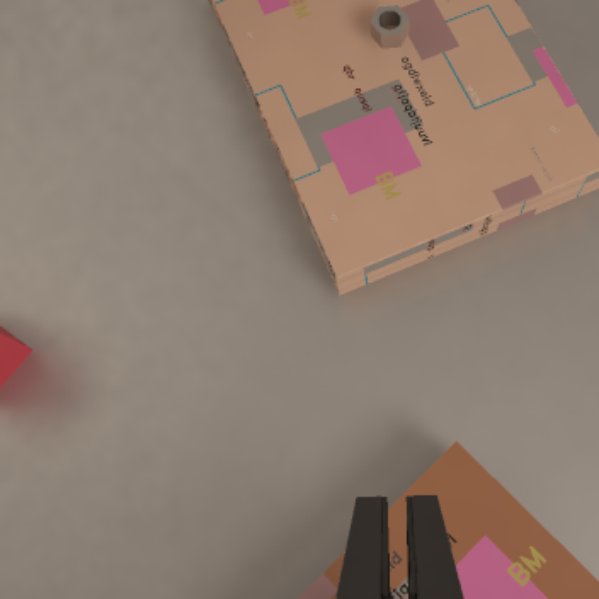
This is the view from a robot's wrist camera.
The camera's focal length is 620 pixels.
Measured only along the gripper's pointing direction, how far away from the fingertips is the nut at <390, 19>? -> Along the gripper's pointing direction, the nut at <390, 19> lies ahead of the fingertips by 30.5 cm.
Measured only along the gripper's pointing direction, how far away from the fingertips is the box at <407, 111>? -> Along the gripper's pointing direction, the box at <407, 111> lies ahead of the fingertips by 27.3 cm.
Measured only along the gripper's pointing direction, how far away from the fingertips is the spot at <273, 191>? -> Along the gripper's pointing direction, the spot at <273, 191> lies ahead of the fingertips by 27.3 cm.
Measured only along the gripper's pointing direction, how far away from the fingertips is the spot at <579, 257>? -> Along the gripper's pointing direction, the spot at <579, 257> lies ahead of the fingertips by 24.3 cm.
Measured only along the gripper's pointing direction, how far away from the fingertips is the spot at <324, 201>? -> Along the gripper's pointing direction, the spot at <324, 201> lies ahead of the fingertips by 24.1 cm.
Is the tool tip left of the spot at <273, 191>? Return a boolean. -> False
